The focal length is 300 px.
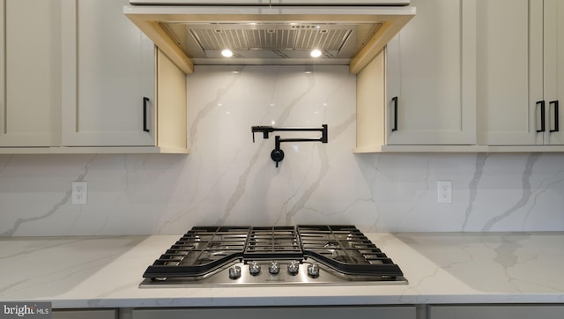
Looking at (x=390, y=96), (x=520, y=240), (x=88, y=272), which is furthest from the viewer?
(x=520, y=240)

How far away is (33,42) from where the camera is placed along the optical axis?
3.93 feet

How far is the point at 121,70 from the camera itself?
3.89 feet

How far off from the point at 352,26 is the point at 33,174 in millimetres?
1650

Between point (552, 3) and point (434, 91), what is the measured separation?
25.4 inches

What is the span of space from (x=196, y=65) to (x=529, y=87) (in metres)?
1.52

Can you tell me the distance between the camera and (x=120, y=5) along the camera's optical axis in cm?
118

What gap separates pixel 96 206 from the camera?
1497 millimetres

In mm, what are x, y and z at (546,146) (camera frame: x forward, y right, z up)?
(1265, 1125, 54)

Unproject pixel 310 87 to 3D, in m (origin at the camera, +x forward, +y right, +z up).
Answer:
(1.54, 0.15, 0.37)

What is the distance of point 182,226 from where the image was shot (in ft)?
5.00

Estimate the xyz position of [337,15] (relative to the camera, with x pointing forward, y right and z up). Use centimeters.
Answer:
(97, 18, 47)

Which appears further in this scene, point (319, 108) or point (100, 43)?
point (319, 108)

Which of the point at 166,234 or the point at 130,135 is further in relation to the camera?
the point at 166,234

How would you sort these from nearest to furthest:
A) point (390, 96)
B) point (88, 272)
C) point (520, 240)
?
point (88, 272), point (390, 96), point (520, 240)

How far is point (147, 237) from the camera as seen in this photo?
1473 millimetres

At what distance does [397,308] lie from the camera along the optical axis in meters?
0.85

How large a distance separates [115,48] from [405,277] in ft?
4.45

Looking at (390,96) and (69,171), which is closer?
(390,96)

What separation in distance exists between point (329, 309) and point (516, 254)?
2.86 feet

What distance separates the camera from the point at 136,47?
118 centimetres

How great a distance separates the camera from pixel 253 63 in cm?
152

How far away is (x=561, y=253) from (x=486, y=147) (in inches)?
20.2
